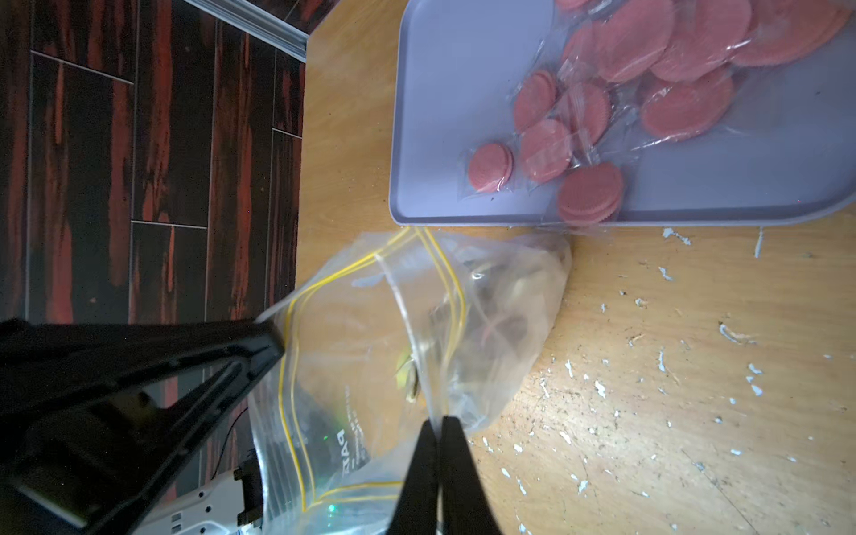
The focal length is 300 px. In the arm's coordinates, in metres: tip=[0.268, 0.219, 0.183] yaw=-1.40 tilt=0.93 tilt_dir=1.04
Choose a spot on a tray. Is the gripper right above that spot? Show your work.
Tray: pixel (777, 175)
Spot straight below the gripper: (609, 355)
Gap right in the image ≈ 0.086 m
Gap up in the image ≈ 0.103 m
Image right, in the arm's axes = (cos(yaw), sin(yaw)) = (cos(-1.40), sin(-1.40)) = (0.170, -0.985)
Image up, in the arm's axes = (-sin(yaw), cos(yaw)) = (0.985, 0.170)
Move = gap right * image right + gap up * image up = 0.086 * (0.170, -0.985) + 0.103 * (0.985, 0.170) = (0.116, -0.067) m
Goal = tip + move = (0.268, 0.219) + (0.116, -0.067) = (0.384, 0.152) m
Length of the move = sqrt(0.116^2 + (-0.067)^2) = 0.134 m
Lined up (within 0.02 m)? 0.134 >= 0.02, so no
